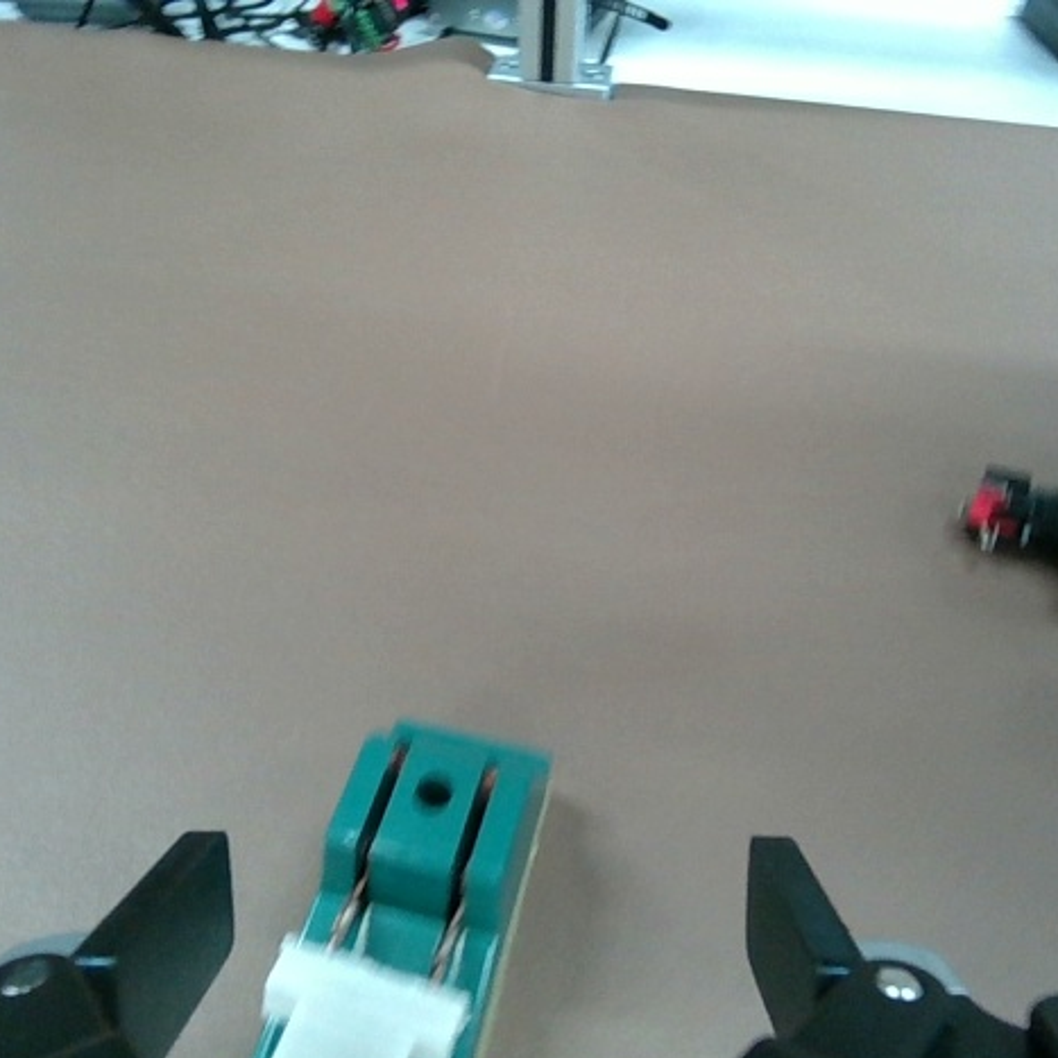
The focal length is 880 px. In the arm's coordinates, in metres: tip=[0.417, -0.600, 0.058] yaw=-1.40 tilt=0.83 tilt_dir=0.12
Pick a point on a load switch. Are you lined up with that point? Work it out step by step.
Load switch: pixel (415, 896)
Spot straight below the gripper: (491, 953)
Offset right in the picture ≈ -0.017 m
Offset up in the picture ≈ 0.010 m
Picture right, in the arm's axes = (cos(yaw), sin(yaw)) = (cos(-1.40), sin(-1.40)) = (0.170, -0.985)
Picture up, in the arm's axes = (-sin(yaw), cos(yaw)) = (0.985, 0.170)
Move = offset right × picture right + offset up × picture up = -0.017 × (0.170, -0.985) + 0.010 × (0.985, 0.170) = (0.007, 0.018) m
Target = tip + move = (0.417, -0.600) + (0.007, 0.018) = (0.424, -0.582) m
Distance to move = √(0.007² + 0.018²) = 0.019 m
Lined up (within 0.02 m)? 0.019 < 0.02, so yes
